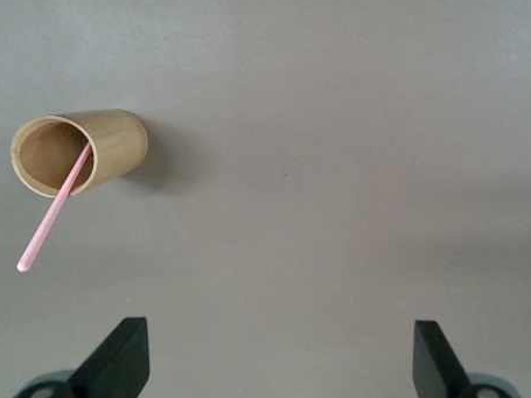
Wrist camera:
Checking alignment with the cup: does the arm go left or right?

left

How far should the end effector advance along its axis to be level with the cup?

~31.5 cm

